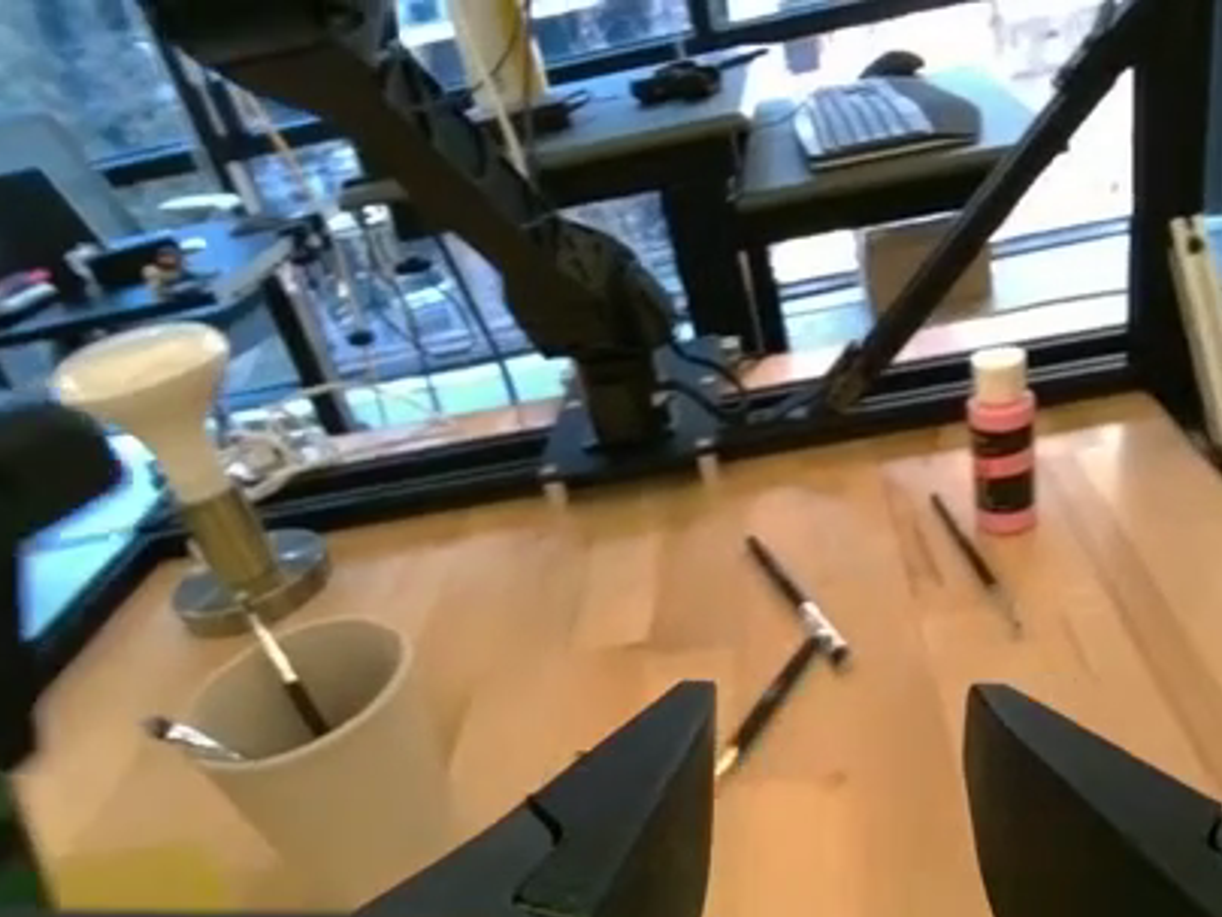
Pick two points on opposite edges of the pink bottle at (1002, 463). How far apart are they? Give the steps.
Physical span: about 10.3 cm
Endpoints: (1002, 349), (1002, 534)
Span in the image = 534 - 349 = 185 px
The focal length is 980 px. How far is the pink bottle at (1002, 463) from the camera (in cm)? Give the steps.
Distance from the camera = focal length * physical span / span in the image = 980 * 10.3 / 185 = 54.6 cm
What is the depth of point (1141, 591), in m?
0.48
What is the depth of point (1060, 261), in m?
3.23
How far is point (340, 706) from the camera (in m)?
0.39
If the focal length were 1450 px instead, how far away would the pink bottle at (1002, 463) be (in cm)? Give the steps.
Distance from the camera = focal length * physical span / span in the image = 1450 * 10.3 / 185 = 80.7 cm
